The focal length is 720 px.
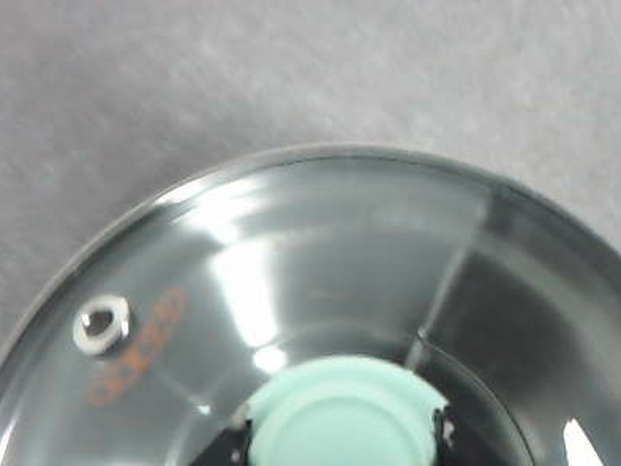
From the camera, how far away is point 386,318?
0.552 ft

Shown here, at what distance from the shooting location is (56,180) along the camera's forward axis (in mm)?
354

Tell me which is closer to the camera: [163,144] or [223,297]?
[223,297]

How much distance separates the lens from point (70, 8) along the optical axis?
397 millimetres

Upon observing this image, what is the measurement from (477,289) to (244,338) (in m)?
0.055

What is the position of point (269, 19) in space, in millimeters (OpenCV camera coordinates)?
(-21, -113, 387)

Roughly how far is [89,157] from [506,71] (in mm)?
212

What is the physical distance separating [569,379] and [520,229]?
1.38 inches

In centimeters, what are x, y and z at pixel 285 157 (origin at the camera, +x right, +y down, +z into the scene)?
(-0.6, -1.8, 16.9)

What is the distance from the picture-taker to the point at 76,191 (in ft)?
1.150

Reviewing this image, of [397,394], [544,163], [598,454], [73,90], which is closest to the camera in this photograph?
[397,394]

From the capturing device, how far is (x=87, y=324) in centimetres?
16.0

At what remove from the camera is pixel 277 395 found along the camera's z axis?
0.113 m

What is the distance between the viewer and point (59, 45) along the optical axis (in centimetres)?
38.7

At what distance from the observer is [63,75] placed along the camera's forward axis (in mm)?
379

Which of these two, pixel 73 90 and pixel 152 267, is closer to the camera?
pixel 152 267
